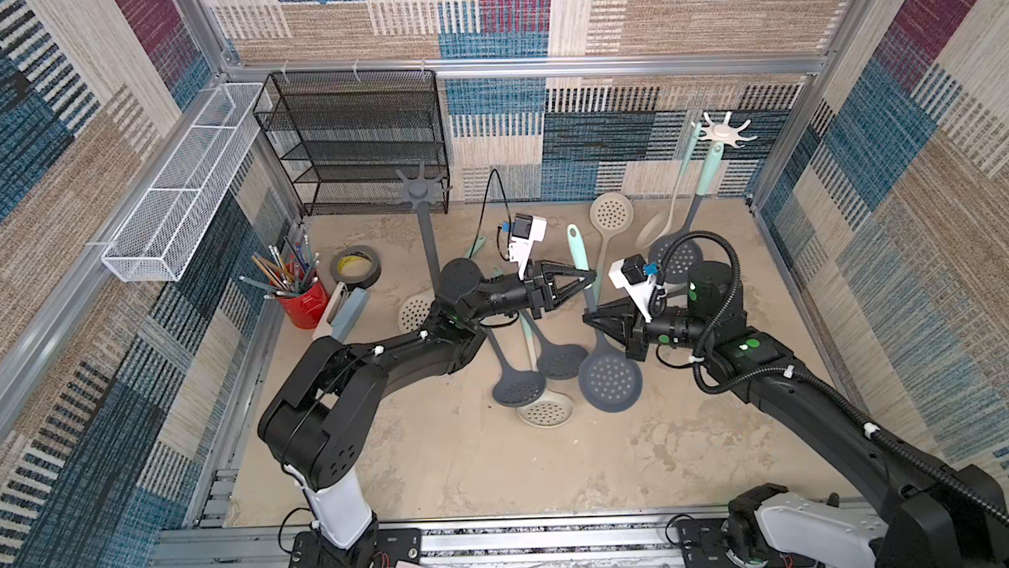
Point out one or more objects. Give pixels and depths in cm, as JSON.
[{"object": "red pencil cup", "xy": [303, 299], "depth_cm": 93.2}, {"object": "black tape roll", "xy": [375, 263], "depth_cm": 108.8}, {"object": "white skimmer", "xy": [611, 213], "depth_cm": 117.5}, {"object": "black wire mesh shelf", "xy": [347, 140], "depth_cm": 110.2}, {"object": "white wire mesh basket", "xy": [159, 236], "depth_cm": 72.0}]
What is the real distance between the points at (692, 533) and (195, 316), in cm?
92.1
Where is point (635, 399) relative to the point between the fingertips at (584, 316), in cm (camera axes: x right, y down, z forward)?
8.4, 13.3, 1.3
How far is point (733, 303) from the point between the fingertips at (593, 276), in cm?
19.6
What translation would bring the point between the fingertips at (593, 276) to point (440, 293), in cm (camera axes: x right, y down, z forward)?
-21.8, 1.9, -7.5
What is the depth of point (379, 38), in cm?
92.1
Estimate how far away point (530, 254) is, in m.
0.71
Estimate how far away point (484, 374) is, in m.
0.94
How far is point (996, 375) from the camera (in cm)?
65.5
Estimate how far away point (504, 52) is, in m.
0.95
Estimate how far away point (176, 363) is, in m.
0.82
